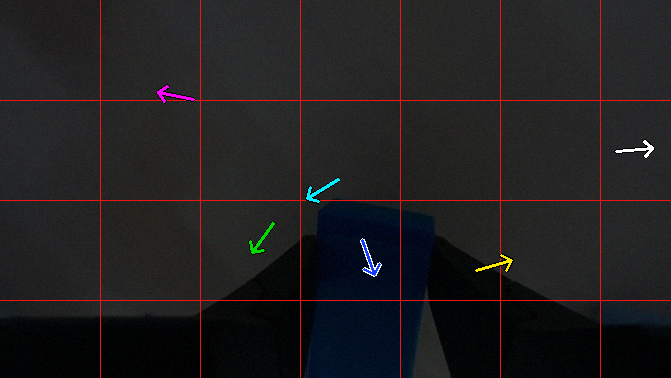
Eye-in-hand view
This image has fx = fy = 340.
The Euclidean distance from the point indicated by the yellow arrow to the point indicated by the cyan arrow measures 0.08 m.
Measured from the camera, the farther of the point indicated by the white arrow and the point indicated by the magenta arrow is the point indicated by the magenta arrow.
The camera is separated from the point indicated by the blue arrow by 0.10 m.
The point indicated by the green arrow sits 0.13 m from the camera.
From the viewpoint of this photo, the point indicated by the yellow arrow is 0.12 m away.
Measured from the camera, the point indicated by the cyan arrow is 0.13 m away.
